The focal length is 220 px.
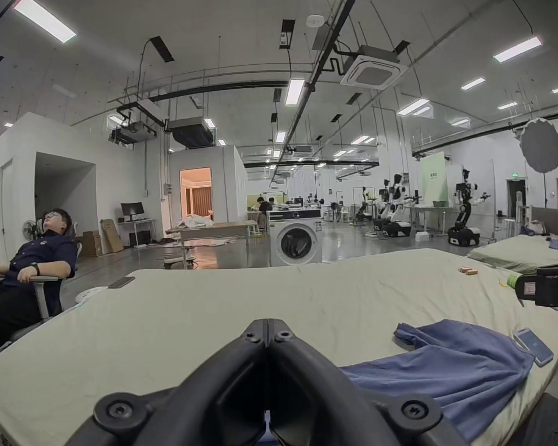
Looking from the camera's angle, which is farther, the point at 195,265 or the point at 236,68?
the point at 236,68

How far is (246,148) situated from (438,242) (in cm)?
822.9

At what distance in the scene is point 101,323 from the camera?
483 millimetres

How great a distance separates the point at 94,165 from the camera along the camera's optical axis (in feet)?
13.120

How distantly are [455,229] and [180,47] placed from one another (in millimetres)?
7906

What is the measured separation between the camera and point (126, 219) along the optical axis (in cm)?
501.0

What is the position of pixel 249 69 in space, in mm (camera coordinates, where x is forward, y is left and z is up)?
(5588, 839, 4809)

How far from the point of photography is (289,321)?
0.594 metres

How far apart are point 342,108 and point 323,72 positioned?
296.7cm

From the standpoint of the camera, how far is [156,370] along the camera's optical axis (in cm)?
35.0

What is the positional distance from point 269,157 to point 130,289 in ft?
29.822

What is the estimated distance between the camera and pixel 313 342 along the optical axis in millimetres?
481

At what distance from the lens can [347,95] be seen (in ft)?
24.808

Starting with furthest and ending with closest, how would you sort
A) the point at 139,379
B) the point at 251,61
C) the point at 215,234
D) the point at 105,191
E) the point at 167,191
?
the point at 167,191 > the point at 251,61 > the point at 105,191 > the point at 215,234 > the point at 139,379

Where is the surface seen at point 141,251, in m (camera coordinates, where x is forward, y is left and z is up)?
(4.603, 3.422, -0.713)

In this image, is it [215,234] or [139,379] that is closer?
[139,379]

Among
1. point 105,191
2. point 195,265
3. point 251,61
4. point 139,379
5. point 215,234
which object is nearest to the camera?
point 139,379

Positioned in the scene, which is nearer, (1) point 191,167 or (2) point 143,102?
(2) point 143,102

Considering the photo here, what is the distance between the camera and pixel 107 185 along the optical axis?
4.509 metres

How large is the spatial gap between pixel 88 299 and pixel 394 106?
934.6 cm

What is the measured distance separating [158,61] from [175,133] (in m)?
2.363

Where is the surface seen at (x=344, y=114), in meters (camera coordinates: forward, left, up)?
(8.989, -3.114, 5.094)

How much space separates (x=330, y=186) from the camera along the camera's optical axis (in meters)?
8.964
